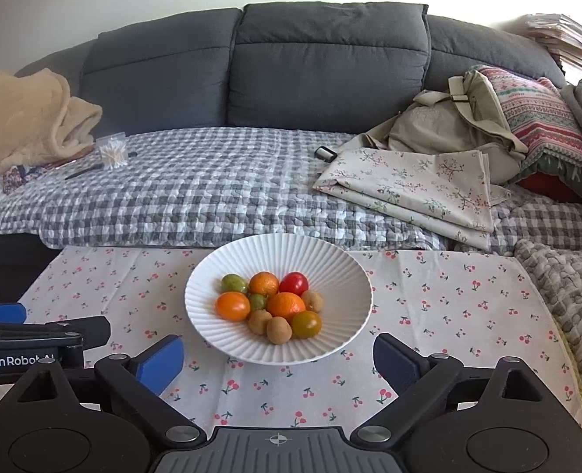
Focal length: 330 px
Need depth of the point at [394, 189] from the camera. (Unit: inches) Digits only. 19.8
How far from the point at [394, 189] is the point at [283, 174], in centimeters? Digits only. 20.4
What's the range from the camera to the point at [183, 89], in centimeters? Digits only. 91.4
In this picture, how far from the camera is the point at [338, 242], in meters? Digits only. 0.477
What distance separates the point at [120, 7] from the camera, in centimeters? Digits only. 97.3
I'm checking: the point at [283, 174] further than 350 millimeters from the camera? Yes
